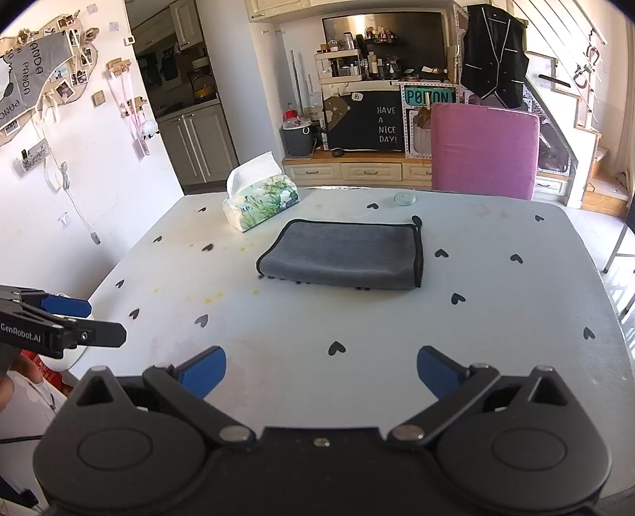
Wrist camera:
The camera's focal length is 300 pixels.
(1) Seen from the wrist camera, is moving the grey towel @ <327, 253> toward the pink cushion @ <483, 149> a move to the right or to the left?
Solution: right
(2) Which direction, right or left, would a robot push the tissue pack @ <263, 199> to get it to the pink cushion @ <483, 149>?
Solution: right
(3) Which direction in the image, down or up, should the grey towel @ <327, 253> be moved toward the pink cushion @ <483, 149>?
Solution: up
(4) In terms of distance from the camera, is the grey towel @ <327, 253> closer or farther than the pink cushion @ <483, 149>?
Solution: closer
